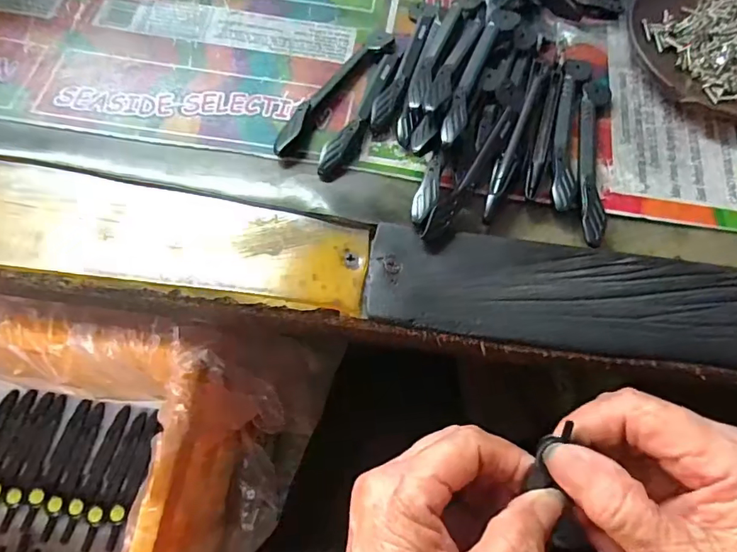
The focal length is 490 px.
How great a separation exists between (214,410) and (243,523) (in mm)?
225

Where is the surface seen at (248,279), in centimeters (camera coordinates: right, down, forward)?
(-5.5, 0.2, 22.3)

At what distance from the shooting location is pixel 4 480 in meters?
0.497

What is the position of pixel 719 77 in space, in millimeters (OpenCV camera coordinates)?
(202, -115, 277)

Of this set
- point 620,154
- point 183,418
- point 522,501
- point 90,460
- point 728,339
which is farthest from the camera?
point 90,460

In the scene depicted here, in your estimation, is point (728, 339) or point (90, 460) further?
point (90, 460)

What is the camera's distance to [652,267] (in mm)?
231

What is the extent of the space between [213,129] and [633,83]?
0.805ft

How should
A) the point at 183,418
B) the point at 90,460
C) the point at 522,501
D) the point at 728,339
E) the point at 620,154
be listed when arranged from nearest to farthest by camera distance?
the point at 522,501, the point at 728,339, the point at 620,154, the point at 183,418, the point at 90,460

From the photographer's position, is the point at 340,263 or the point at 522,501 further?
the point at 340,263

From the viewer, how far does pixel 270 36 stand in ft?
0.968

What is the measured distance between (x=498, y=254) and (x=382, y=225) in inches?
2.26

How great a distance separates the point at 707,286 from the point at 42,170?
33.1 cm

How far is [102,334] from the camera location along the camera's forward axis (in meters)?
0.364

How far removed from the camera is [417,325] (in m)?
0.219

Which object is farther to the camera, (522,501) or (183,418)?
(183,418)

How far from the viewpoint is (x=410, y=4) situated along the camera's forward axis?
0.309 m

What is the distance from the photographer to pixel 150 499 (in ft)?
1.042

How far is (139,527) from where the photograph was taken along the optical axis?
313mm

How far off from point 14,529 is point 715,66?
694mm

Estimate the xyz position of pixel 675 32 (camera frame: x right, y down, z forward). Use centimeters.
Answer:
(18.7, -14.8, 29.2)

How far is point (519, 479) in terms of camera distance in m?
0.200

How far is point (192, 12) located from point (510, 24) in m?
0.192
